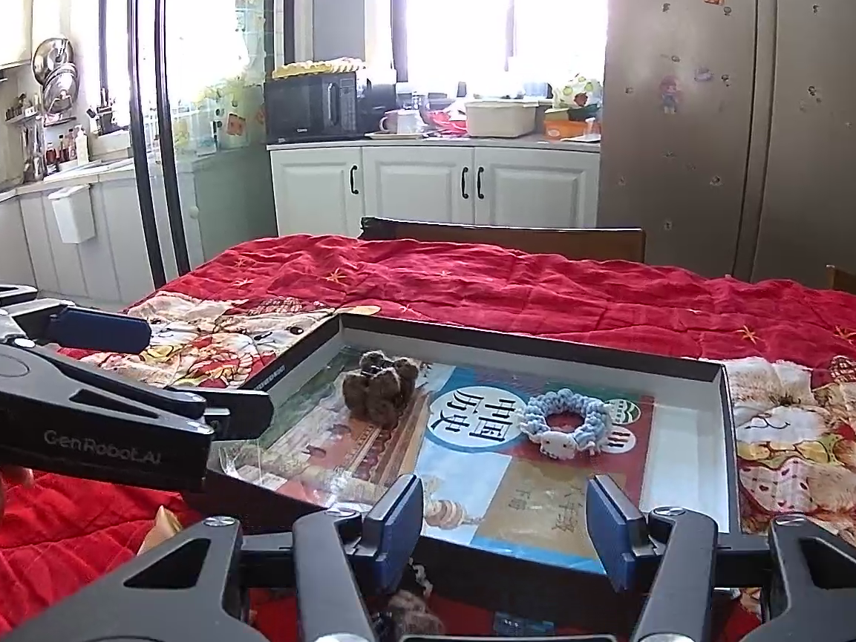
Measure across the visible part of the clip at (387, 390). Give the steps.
Physical size ≈ 5.0 cm
Opposite edges: (345, 372), (410, 401)
Apparent size = √((410 - 345)² + (401 - 372)²) = 71 px
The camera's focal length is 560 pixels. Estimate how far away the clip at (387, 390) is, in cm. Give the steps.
Distance from the camera = focal length × physical size / apparent size = 560 × 5.0 / 71 = 39.4 cm
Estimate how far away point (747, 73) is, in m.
1.168
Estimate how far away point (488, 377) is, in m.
0.424
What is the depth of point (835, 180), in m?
1.216
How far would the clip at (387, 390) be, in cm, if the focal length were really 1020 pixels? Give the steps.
Distance from the camera = focal length × physical size / apparent size = 1020 × 5.0 / 71 = 71.8 cm
